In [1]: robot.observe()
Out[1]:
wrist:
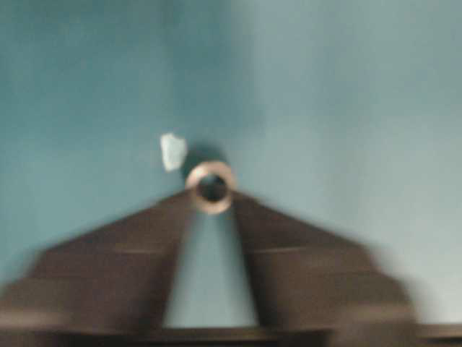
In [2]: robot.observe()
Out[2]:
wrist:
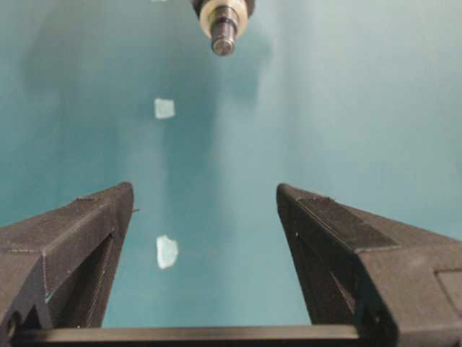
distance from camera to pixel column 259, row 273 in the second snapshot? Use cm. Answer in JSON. {"answer_cm": 26.9}
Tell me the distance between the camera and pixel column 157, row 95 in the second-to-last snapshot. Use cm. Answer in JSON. {"answer_cm": 23.1}
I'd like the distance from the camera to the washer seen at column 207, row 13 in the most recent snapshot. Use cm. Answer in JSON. {"answer_cm": 23.8}
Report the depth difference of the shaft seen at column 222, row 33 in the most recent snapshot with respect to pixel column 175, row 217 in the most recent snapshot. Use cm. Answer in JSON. {"answer_cm": -5.2}
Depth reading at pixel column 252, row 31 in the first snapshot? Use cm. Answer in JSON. {"answer_cm": 22.8}
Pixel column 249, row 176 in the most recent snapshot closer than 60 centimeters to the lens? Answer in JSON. {"answer": true}
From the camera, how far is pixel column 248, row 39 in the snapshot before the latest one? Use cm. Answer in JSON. {"answer_cm": 22.9}
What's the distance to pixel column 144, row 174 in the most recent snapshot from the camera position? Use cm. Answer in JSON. {"answer_cm": 28.4}
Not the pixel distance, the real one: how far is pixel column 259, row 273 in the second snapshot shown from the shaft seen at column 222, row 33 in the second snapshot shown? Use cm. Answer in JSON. {"answer_cm": 13.6}
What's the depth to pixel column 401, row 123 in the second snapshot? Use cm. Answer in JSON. {"answer_cm": 30.5}
